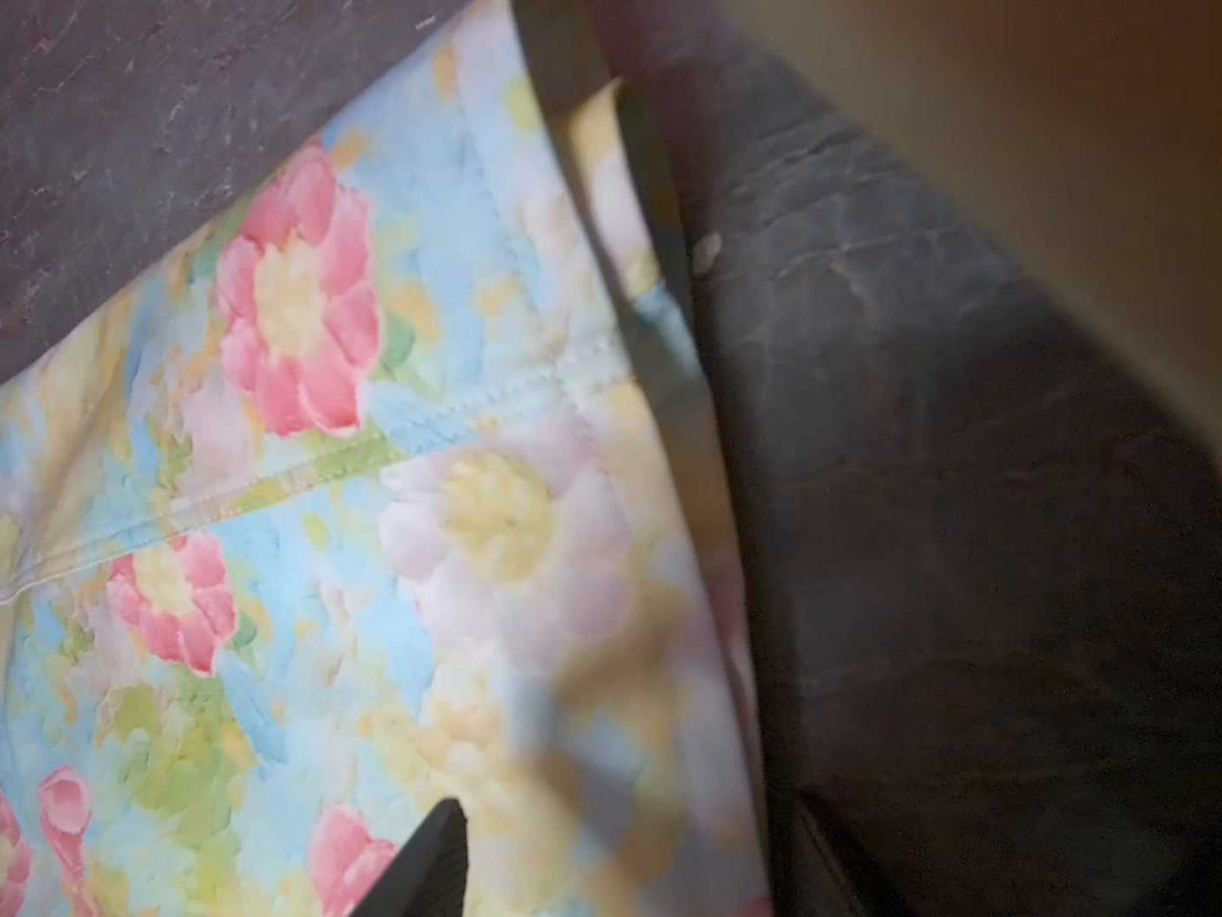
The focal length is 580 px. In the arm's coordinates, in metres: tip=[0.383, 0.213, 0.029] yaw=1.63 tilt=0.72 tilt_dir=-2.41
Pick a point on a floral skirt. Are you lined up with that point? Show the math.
Floral skirt: pixel (311, 564)
Spot straight below the gripper: (625, 822)
Offset right in the image ≈ -0.067 m
Offset up in the image ≈ 0.039 m
Image right, in the arm's axes = (cos(yaw), sin(yaw)) = (cos(1.63), sin(1.63)) = (-0.059, 0.998)
Image up, in the arm's axes = (-sin(yaw), cos(yaw)) = (-0.998, -0.059)
Move = offset right × image right + offset up × image up = -0.067 × (-0.059, 0.998) + 0.039 × (-0.998, -0.059) = (-0.035, -0.069) m
Goal = tip + move = (0.383, 0.213) + (-0.035, -0.069) = (0.348, 0.144) m
Distance to move = √((-0.035)² + (-0.069)²) = 0.077 m
Lined up (within 0.02 m)? 0.077 ≥ 0.02, so no
